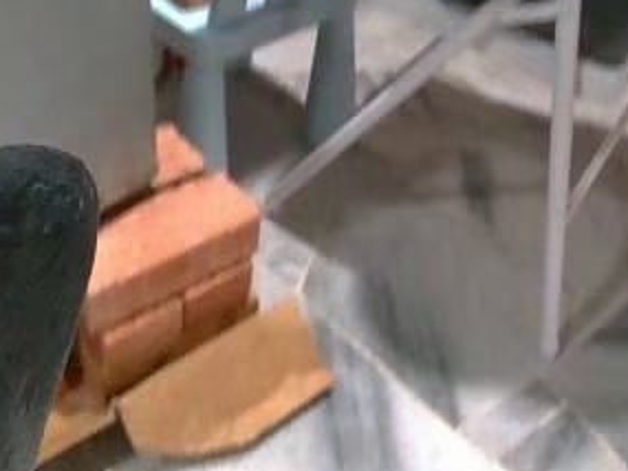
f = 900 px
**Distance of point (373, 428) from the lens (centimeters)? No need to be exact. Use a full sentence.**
The depth of point (373, 428) is 100 cm.

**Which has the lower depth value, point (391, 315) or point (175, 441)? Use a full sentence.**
Out of point (391, 315) and point (175, 441), closest to the camera is point (175, 441).

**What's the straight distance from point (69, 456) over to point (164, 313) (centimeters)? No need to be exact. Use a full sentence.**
Going straight from point (69, 456) to point (164, 313) covers 18 cm.

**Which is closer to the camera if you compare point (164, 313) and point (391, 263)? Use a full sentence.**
Between point (164, 313) and point (391, 263), the one more in the foreground is point (164, 313).

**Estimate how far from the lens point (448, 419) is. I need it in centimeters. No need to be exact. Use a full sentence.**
Relative to the camera, point (448, 419) sits at a depth of 102 cm.

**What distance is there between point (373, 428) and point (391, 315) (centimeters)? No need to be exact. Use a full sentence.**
The real-world distance between point (373, 428) and point (391, 315) is approximately 16 cm.

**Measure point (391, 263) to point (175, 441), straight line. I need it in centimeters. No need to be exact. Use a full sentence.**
The Euclidean distance from point (391, 263) to point (175, 441) measures 39 cm.

